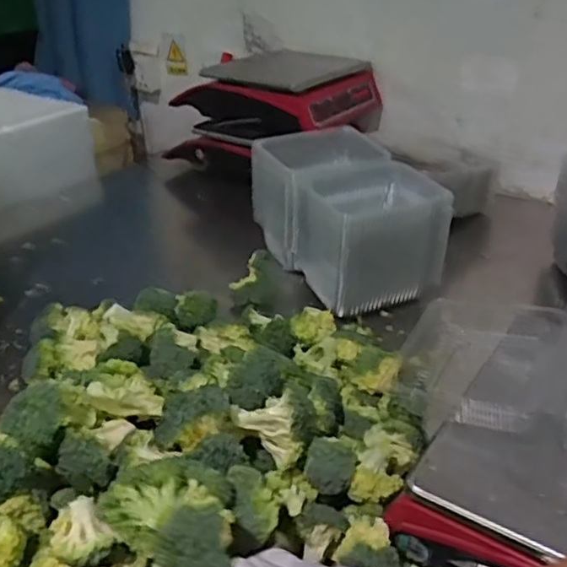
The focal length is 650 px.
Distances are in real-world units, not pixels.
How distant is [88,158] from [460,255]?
2.675ft

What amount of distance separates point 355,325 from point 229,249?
1.686 ft

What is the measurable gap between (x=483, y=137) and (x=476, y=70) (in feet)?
0.417

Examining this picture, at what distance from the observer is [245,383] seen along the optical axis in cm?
55.0

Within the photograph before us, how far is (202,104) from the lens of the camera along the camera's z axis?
1266 mm

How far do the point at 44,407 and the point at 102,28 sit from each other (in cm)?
151.4

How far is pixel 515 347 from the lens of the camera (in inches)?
24.78

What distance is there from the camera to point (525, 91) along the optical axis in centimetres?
111.7

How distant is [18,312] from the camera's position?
3.045ft

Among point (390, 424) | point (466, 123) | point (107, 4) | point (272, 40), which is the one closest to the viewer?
point (390, 424)

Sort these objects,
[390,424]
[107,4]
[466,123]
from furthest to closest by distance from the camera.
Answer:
[107,4] → [466,123] → [390,424]

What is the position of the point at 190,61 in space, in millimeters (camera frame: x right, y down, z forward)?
(-238, -575, 1713)

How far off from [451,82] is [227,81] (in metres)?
0.445

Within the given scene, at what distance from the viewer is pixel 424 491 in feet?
1.638

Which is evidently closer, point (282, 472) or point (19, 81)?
point (282, 472)

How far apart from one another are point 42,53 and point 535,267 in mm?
1467

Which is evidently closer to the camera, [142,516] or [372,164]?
[142,516]

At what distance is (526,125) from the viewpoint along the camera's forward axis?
45.73 inches

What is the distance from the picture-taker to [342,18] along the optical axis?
4.684ft

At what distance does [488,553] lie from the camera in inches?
18.98

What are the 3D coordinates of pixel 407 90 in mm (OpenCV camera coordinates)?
(258, -400, 1337)

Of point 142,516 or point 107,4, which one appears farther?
point 107,4

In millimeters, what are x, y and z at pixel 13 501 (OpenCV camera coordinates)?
(-184, 150, 462)
